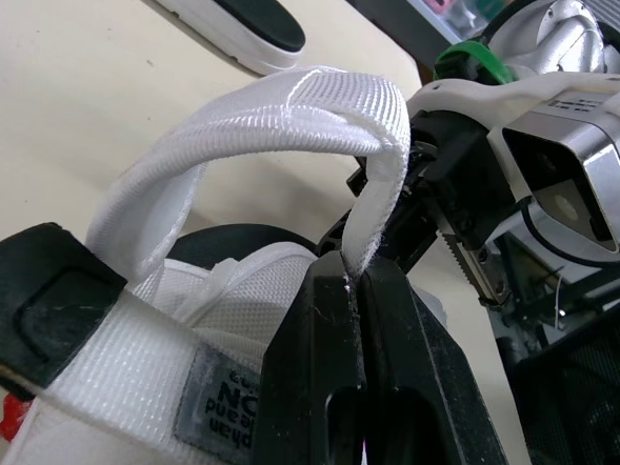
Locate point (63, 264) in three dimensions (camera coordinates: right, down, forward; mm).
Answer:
(-38, 5, 63)

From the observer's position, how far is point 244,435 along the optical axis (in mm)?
69

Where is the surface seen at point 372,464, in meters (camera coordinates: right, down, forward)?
(0.009, 0.035, 0.062)

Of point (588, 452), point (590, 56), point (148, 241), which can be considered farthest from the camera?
point (588, 452)

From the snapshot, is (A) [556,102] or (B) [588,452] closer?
(A) [556,102]

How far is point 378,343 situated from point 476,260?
0.386 ft

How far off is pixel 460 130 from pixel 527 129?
3.2cm

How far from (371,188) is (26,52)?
0.184 metres

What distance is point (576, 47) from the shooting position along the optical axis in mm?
178

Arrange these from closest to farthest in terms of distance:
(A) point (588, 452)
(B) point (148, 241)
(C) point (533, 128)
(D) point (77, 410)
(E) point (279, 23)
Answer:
1. (D) point (77, 410)
2. (B) point (148, 241)
3. (C) point (533, 128)
4. (E) point (279, 23)
5. (A) point (588, 452)

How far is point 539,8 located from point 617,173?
11.1cm

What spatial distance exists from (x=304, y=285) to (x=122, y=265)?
36 mm

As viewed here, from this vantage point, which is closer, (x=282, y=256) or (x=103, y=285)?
(x=103, y=285)

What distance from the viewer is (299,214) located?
0.775 feet

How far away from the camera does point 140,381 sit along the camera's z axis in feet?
0.205

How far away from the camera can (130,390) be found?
0.061 metres

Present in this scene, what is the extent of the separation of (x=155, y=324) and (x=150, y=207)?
2.0 centimetres

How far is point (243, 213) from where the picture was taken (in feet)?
0.681

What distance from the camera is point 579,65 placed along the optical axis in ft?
0.585

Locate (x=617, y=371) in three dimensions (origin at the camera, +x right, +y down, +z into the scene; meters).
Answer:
(0.410, 0.186, 0.543)

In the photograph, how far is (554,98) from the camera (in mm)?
129

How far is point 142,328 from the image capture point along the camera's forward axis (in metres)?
0.067

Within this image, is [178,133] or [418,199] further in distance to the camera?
[418,199]
